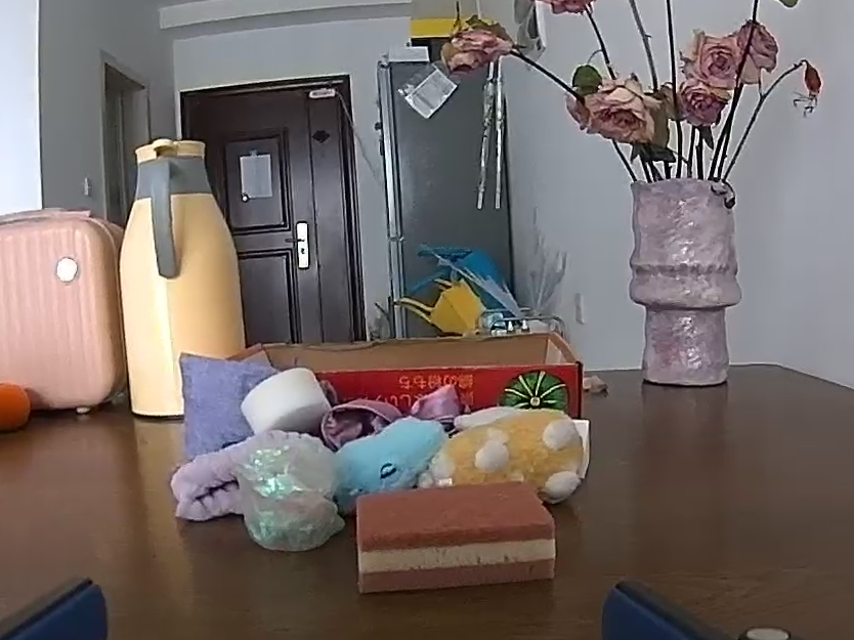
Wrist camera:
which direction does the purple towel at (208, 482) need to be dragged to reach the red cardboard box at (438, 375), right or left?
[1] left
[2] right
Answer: [2]
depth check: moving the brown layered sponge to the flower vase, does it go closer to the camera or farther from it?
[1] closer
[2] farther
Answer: [2]
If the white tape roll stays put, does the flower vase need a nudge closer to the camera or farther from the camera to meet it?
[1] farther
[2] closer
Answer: [2]
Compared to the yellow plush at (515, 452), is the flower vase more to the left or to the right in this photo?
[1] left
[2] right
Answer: [2]
